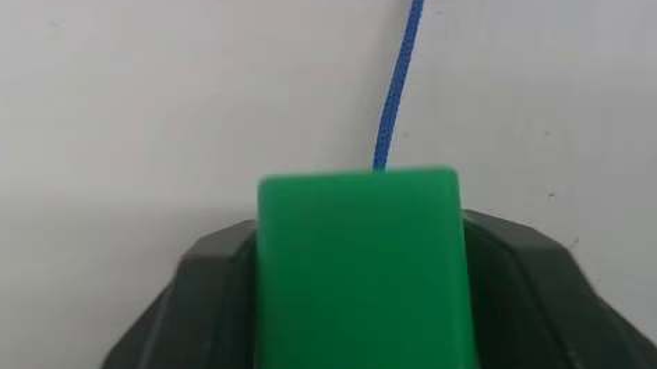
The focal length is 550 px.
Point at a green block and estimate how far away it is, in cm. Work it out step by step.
Position in the image: (361, 273)
Edge pixels: (257, 275), (467, 275)
Apparent size = 467 − 257 = 210 px
Actual size ≈ 3.1 cm
Depth = focal length × actual size / apparent size = 550 × 3.1 / 210 = 8.1 cm
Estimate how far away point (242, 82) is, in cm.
11.8
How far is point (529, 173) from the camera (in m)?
0.107
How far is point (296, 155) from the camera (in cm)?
11.3
